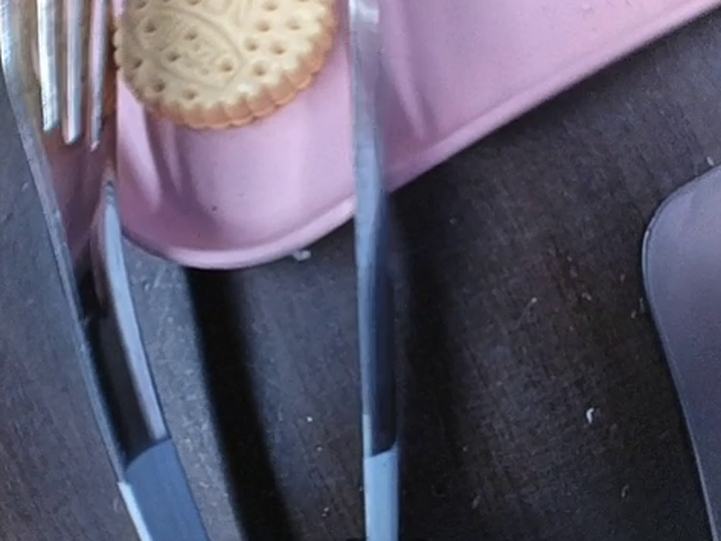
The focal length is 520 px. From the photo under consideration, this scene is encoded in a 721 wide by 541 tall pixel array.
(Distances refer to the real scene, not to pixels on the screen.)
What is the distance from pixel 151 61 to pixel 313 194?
1.75 inches

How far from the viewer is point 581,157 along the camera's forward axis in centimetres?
10.4

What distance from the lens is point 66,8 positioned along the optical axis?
0.246 feet

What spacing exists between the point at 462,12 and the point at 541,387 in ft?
0.273

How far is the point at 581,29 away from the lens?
0.334ft

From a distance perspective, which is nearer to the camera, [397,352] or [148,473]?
[148,473]

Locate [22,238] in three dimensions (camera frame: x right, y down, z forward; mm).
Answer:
(-83, -8, 108)

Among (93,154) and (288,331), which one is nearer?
(93,154)

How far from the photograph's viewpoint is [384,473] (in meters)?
0.079

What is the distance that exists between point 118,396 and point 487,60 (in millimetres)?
96

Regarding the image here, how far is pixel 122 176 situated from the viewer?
10.0 centimetres

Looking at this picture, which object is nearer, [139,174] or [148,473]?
[148,473]

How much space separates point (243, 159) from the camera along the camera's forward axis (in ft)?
0.336

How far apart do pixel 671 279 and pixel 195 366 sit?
0.100m

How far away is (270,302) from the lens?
0.345 feet

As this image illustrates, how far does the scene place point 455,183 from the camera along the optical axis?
10.5 cm

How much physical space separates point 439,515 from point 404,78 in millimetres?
93

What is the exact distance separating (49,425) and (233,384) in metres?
0.051

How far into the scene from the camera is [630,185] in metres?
0.103

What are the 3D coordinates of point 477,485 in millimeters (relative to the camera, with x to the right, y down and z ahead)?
(25, 46, 102)

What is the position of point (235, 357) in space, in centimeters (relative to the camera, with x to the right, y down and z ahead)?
(-2.6, 1.8, 10.5)
